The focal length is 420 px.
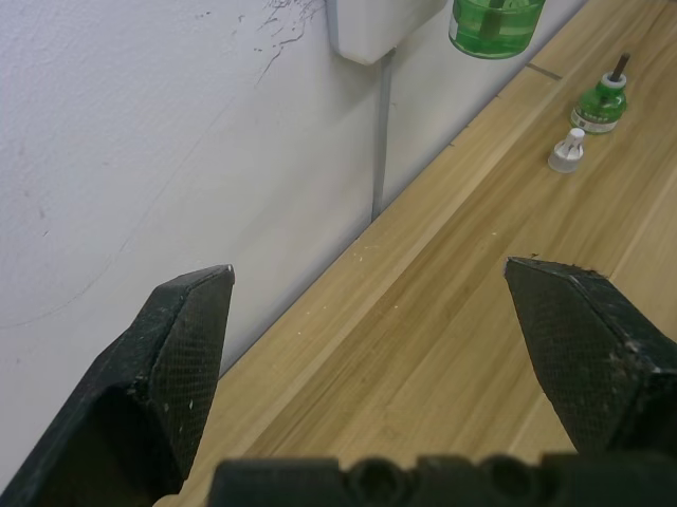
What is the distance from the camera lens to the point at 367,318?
33.0 centimetres

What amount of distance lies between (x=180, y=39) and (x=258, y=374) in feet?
0.759

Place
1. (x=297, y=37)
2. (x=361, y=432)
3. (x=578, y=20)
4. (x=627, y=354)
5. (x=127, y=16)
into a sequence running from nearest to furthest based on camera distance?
1. (x=627, y=354)
2. (x=127, y=16)
3. (x=297, y=37)
4. (x=361, y=432)
5. (x=578, y=20)

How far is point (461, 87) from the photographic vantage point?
0.403 m

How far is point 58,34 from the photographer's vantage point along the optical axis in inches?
5.45

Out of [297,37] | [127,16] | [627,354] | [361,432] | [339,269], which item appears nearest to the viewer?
[627,354]

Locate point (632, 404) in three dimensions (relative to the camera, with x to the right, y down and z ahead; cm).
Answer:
(4.5, 2.4, 6.3)

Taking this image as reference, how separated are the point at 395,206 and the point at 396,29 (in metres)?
0.178

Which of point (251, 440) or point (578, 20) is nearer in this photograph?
point (251, 440)

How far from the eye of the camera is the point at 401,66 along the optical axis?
30.2 cm

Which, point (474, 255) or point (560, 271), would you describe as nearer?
point (560, 271)

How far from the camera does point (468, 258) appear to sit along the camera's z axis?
1.153 feet

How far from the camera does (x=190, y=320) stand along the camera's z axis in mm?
78

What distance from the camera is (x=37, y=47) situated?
0.136 metres

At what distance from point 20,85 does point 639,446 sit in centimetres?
18.9

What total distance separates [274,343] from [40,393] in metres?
0.157

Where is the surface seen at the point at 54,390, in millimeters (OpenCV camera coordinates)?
(-144, 72, 211)

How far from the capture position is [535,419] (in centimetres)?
27.3

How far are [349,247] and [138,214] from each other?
204mm

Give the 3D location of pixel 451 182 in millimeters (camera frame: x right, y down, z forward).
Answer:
(108, -65, 401)

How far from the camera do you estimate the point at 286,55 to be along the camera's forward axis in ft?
0.713

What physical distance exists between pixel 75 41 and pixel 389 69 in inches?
7.95

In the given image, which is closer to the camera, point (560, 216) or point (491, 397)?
point (491, 397)
